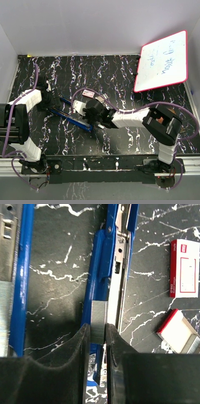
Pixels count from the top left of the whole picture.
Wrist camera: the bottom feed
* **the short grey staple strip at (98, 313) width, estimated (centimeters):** 1.2
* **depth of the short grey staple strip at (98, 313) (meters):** 0.148
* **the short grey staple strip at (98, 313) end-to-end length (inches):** 1.4
